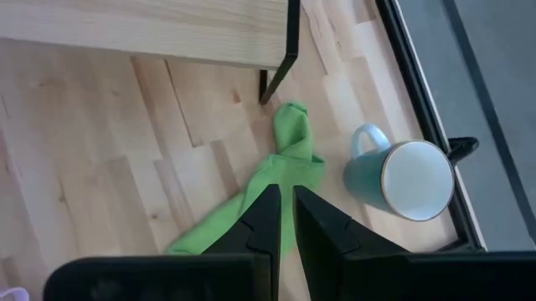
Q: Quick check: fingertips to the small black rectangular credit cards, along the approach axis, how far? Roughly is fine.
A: This photo doesn't show any small black rectangular credit cards.
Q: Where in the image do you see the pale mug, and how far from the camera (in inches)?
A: column 402, row 177, 12 inches
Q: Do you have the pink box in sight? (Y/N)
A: N
